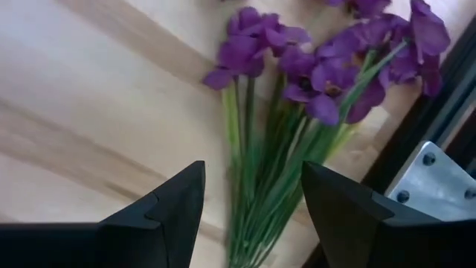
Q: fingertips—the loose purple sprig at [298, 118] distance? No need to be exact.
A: 5 cm.
